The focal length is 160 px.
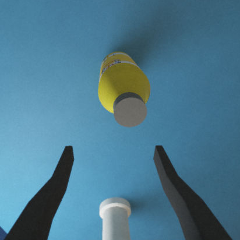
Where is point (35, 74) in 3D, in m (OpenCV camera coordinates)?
(-0.154, -0.084, 0.283)

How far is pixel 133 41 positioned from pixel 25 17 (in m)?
0.18

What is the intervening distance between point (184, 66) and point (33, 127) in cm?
32.7

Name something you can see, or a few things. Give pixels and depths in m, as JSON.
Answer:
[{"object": "bottle", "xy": [121, 84], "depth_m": 0.160}]

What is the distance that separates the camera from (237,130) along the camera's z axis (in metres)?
0.39

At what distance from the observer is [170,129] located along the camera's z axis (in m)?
0.37

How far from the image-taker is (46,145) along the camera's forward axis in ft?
1.20

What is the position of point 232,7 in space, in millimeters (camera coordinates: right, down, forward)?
(179, -181, 256)

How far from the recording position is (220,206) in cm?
53.3

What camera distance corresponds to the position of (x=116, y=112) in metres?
0.14

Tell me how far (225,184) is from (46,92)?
52.3 cm

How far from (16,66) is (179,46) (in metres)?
0.29

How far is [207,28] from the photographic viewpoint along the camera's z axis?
26.9 centimetres

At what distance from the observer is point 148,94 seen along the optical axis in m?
0.19

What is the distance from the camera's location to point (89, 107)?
326 mm
